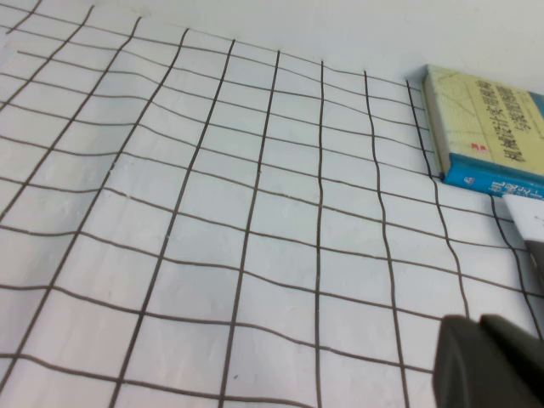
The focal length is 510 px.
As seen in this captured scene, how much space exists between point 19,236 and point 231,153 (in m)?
0.17

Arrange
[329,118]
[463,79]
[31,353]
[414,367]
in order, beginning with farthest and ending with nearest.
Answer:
1. [463,79]
2. [329,118]
3. [414,367]
4. [31,353]

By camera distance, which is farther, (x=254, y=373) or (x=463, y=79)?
(x=463, y=79)

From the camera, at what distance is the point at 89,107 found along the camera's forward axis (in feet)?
1.32

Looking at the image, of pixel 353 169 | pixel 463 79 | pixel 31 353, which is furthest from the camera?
pixel 463 79

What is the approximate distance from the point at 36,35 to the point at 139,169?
0.694ft

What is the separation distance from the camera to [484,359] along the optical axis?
0.09 meters

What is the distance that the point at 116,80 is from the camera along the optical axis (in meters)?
0.44

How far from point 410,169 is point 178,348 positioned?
26.6cm

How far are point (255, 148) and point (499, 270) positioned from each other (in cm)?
20.2

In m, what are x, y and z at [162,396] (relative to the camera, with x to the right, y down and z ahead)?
(-0.051, 0.085, 0.243)

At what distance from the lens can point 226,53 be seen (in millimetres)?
524

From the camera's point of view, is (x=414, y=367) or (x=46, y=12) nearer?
(x=414, y=367)

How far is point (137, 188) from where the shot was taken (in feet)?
1.12

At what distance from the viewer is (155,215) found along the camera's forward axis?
0.33m

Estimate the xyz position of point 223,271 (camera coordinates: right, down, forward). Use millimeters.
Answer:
(-28, 34, 307)

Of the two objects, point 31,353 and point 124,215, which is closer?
point 31,353

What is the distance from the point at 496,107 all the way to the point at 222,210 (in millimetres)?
329

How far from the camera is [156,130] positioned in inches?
15.67

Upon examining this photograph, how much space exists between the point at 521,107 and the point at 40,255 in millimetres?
477

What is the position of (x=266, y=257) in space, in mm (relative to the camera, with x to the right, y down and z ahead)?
(-3, 27, 324)

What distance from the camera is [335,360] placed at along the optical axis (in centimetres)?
27.9

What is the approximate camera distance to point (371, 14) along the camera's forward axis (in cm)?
53.2
